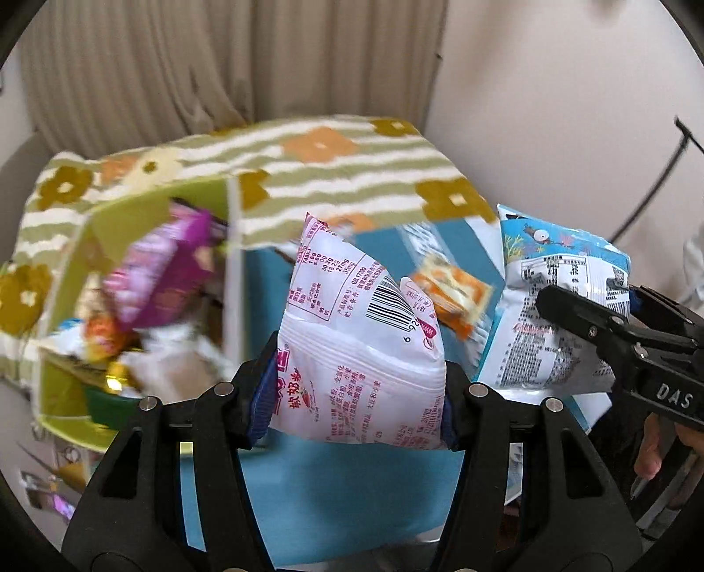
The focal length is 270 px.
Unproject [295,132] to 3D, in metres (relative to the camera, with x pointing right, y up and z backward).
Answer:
(-0.245, 0.620, -1.051)

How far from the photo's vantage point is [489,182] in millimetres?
1002

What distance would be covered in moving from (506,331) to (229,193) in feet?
1.076

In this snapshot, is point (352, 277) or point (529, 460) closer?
point (529, 460)

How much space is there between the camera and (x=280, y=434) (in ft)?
0.858

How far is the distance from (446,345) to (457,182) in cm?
79.3

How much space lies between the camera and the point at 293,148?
98.2 centimetres

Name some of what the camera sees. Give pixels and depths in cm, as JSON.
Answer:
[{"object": "green-striped floral cushion", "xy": [352, 176], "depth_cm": 93.7}, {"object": "lime-green box", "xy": [128, 229], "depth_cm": 30.7}, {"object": "teal cloth", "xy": [335, 493], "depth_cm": 22.3}, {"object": "orange snack packet", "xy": [453, 295], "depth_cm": 34.1}, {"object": "pink-and-white snack packet", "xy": [357, 352], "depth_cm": 9.2}, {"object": "purple packet", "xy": [163, 273], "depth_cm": 21.3}]

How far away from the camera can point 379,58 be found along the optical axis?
3.465ft

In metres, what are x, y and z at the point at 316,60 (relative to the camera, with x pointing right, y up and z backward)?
(-0.165, 1.025, -0.992)

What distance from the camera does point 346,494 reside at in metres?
0.223

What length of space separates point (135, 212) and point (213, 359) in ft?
0.845

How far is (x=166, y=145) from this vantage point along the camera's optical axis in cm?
91.8

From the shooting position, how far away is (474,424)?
0.065 m

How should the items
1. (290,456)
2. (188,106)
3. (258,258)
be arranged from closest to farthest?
(290,456), (258,258), (188,106)

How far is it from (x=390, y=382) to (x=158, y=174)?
1131 mm

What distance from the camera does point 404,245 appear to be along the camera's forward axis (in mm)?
460
